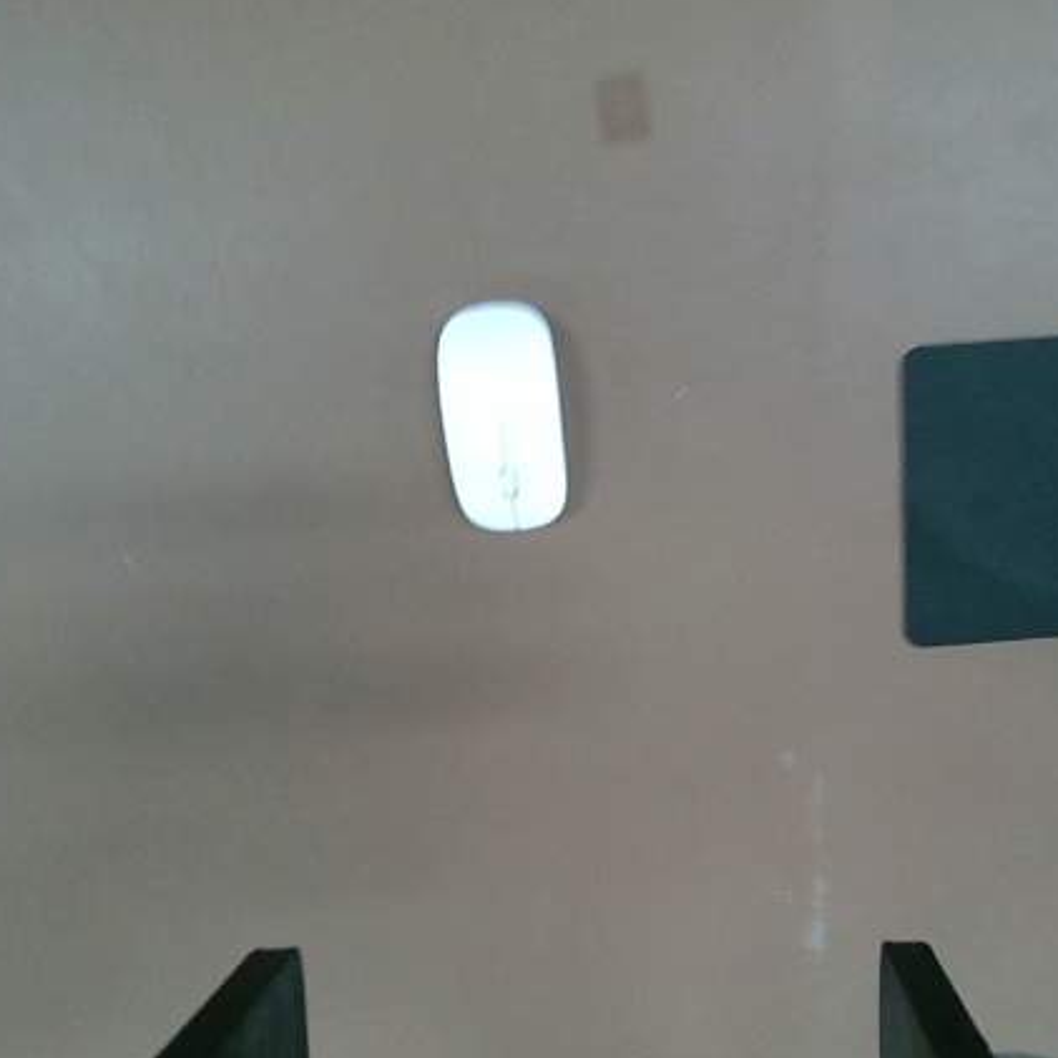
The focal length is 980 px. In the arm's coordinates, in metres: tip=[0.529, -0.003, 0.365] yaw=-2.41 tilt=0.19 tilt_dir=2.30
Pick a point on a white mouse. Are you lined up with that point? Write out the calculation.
White mouse: at (496, 345)
Spot straight below the gripper: (637, 518)
Error right in the image: about -0.067 m
Error up in the image: about 0.091 m
Image right, in the arm's axes = (cos(yaw), sin(yaw)) = (cos(-2.41), sin(-2.41)) = (-0.744, -0.668)
Image up, in the arm's axes = (-sin(yaw), cos(yaw)) = (0.668, -0.744)
Move = error right * image right + error up * image up = -0.067 * (-0.744, -0.668) + 0.091 * (0.668, -0.744) = (0.111, -0.023) m
Goal = tip + move = (0.529, -0.003) + (0.111, -0.023) = (0.640, -0.026) m
Distance to move = sqrt(0.111^2 + (-0.023)^2) = 0.113 m
Lined up (within 0.02 m)? 0.113 >= 0.02, so no
